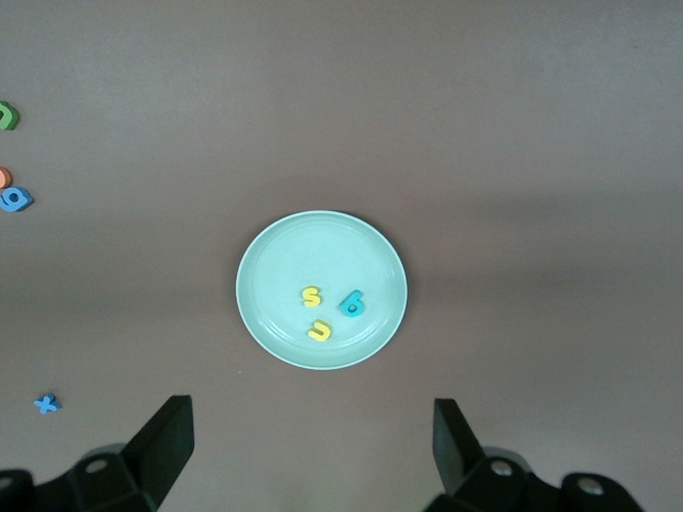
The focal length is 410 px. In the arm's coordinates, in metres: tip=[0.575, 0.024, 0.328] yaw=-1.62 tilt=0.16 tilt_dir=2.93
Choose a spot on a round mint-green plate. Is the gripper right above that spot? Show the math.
Round mint-green plate: pixel (331, 251)
Spot straight below the gripper: (338, 233)
Offset right in the picture ~ -0.009 m
Offset up in the picture ~ -0.020 m
Picture right, in the arm's axes = (cos(yaw), sin(yaw)) = (cos(-1.62), sin(-1.62)) = (-0.049, -0.999)
Picture up, in the arm's axes = (-sin(yaw), cos(yaw)) = (0.999, -0.049)
Move = offset right * picture right + offset up * picture up = -0.009 * (-0.049, -0.999) + (-0.020) * (0.999, -0.049) = (-0.020, 0.010) m
New position = tip + move = (0.575, 0.024) + (-0.020, 0.010) = (0.555, 0.034) m
Distance to move = sqrt((-0.020)**2 + 0.010**2) = 0.022 m
Lined up (within 0.02 m)? 0.022 >= 0.02, so no
